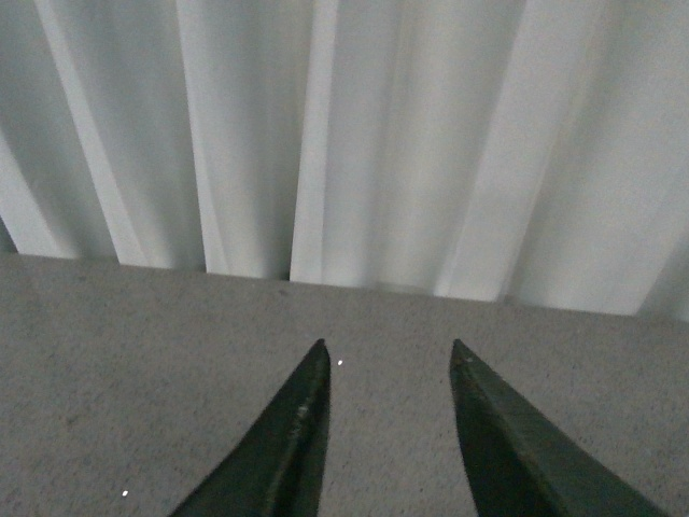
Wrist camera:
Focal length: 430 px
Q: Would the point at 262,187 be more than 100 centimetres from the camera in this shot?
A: No
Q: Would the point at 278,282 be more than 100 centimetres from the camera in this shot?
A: No
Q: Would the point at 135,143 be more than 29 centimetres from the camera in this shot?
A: Yes
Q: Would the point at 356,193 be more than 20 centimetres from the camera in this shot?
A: Yes
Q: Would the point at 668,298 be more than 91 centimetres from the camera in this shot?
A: No
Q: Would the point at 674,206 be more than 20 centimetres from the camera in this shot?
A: Yes
